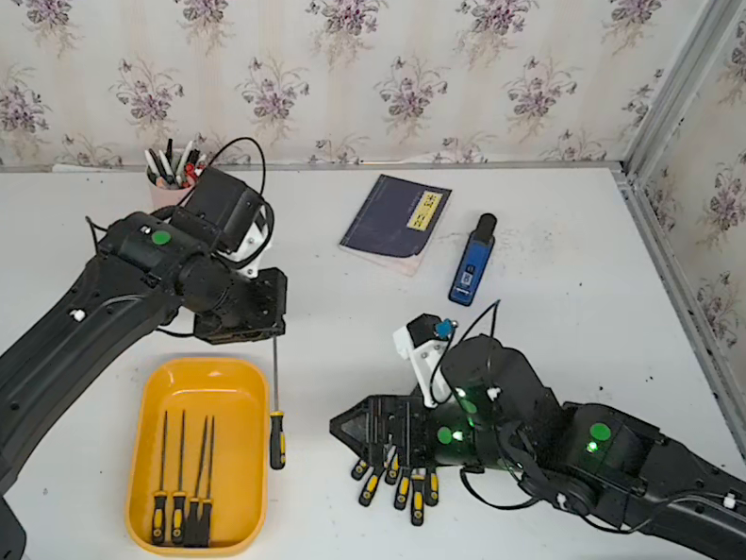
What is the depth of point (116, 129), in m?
1.20
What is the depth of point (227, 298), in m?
0.66
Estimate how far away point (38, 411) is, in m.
0.47
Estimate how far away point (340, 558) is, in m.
0.82
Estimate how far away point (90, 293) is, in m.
0.52
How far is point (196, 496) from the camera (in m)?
0.86
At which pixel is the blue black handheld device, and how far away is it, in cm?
(464, 287), 103.5 cm
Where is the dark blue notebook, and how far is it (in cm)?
(392, 230), 112.4 cm
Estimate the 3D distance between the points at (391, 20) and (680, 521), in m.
0.79
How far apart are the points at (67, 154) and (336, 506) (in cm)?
77.0
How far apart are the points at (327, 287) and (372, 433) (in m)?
0.46
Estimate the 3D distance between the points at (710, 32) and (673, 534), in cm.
82.7
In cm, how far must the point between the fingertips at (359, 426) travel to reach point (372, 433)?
10.2
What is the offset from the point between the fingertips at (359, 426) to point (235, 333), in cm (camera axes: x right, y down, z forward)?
-13.1, -10.7, -4.7
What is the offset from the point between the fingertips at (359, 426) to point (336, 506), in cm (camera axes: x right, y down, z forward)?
-1.7, 13.2, 11.5
